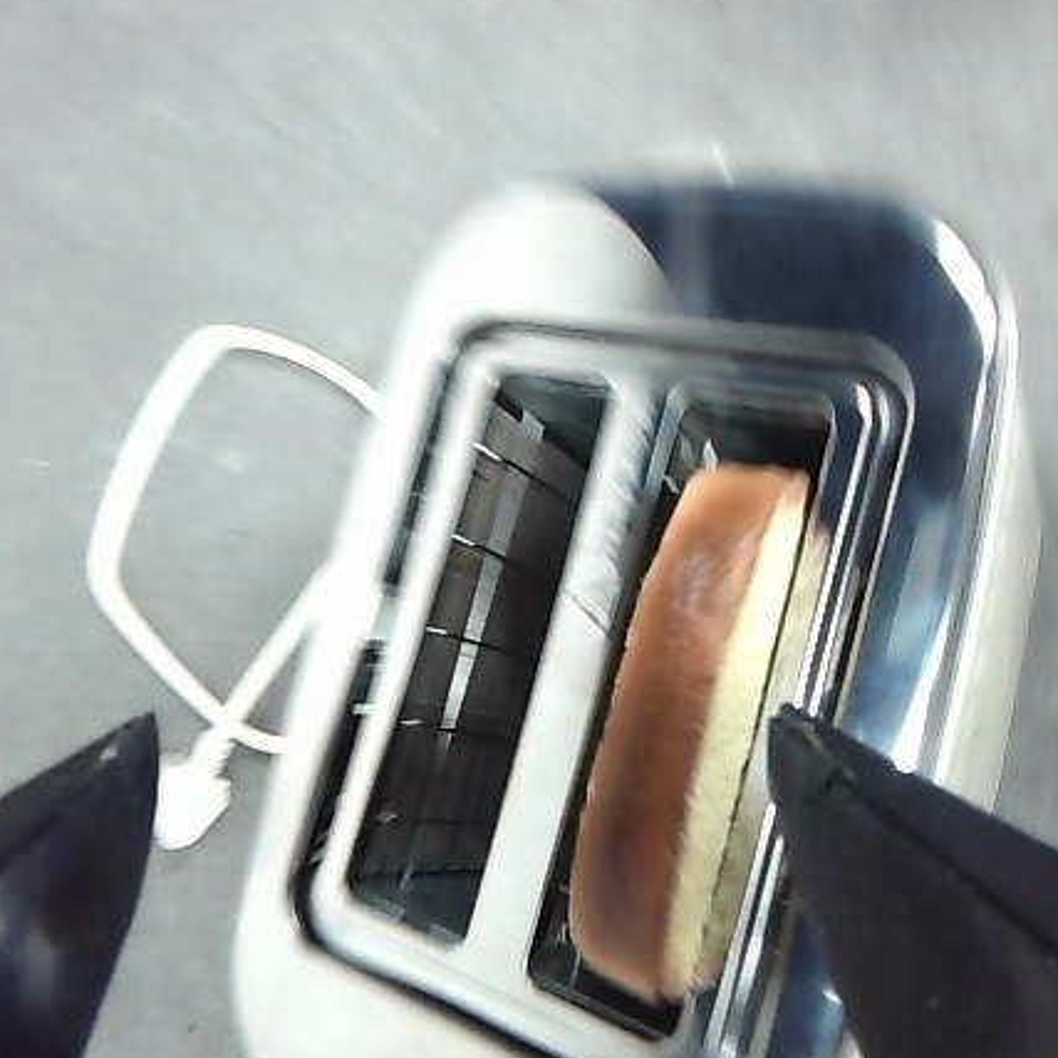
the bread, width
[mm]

To fit around the bread, the fingers should spread 28 mm.

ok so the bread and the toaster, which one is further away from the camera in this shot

Between the bread and the toaster, the object deeper in the scene is the toaster.

